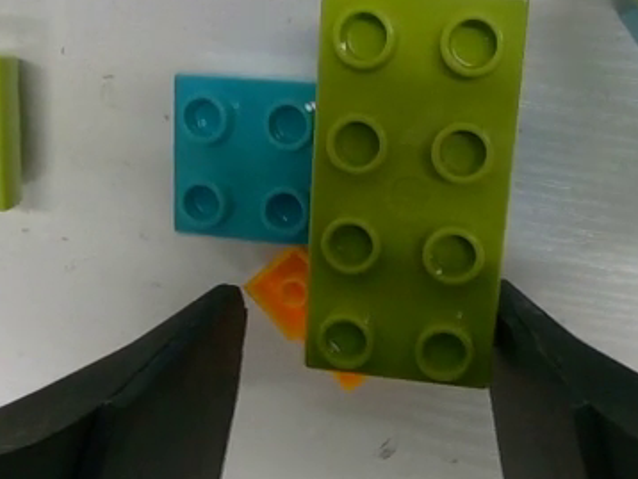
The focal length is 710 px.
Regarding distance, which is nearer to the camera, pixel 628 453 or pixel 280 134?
pixel 628 453

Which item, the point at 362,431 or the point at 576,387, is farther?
the point at 362,431

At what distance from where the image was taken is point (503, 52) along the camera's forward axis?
101 millimetres

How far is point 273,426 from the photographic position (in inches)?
6.72

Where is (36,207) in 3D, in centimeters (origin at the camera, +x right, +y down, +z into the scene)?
(-6.5, -0.8, 17.0)

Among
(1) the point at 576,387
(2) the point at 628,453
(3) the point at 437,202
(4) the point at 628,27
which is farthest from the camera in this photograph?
(4) the point at 628,27

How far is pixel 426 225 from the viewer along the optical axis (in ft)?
0.36

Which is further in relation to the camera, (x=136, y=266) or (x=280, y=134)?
(x=136, y=266)

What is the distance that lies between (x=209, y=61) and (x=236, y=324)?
5.6cm

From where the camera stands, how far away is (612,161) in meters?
0.14

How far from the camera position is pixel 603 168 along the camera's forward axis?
13.9 centimetres

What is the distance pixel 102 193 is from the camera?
0.541 ft

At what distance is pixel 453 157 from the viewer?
10.7cm

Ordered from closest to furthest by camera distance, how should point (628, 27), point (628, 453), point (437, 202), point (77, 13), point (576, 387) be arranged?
point (628, 453)
point (576, 387)
point (437, 202)
point (628, 27)
point (77, 13)

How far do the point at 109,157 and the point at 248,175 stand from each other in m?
0.04

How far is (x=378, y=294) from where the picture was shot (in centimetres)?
11.5

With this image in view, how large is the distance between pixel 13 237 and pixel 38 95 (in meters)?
0.04

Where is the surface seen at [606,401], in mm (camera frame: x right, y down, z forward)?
(34, 19, 81)

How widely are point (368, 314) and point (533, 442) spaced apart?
3.3 cm

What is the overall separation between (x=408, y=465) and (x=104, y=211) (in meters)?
0.09

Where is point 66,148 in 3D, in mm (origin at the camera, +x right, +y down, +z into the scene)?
(-57, -21, 164)

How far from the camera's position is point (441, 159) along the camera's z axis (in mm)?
106

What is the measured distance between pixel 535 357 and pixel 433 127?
0.122ft
